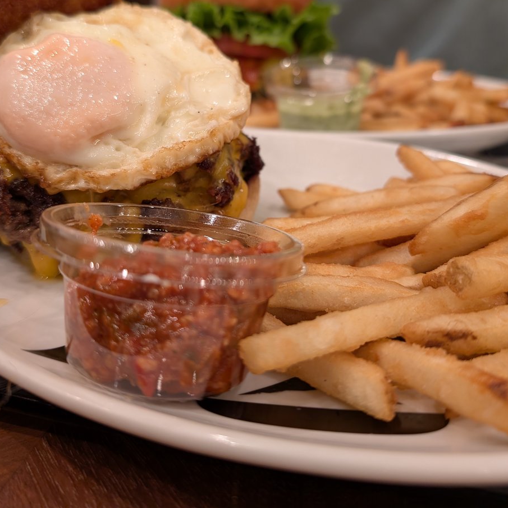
Measured from the camera, the farther of the white ceramic plate @ x=462, y=133 and the pile of french fries @ x=416, y=99 is the pile of french fries.
Of the two, the spot at pixel x=506, y=232 and the french fry @ x=348, y=329, the one nearest the camera is the french fry @ x=348, y=329.
From where the picture was taken, the small glass cup @ x=161, y=295 is about 224 mm away.
Measured from the camera, the spot at pixel x=269, y=19 is 683 mm away.
The spot at pixel x=329, y=360 sits 230 mm from the camera.
In this image, the depth of the spot at pixel x=181, y=129 is roughly 297 mm.
In the real scene, the white ceramic plate @ x=462, y=133 and the french fry @ x=348, y=329 are separated by 251 mm, point to point.
The direct distance between the pile of french fries @ x=416, y=99 and the small glass cup @ x=161, y=295 works out to 374 mm.
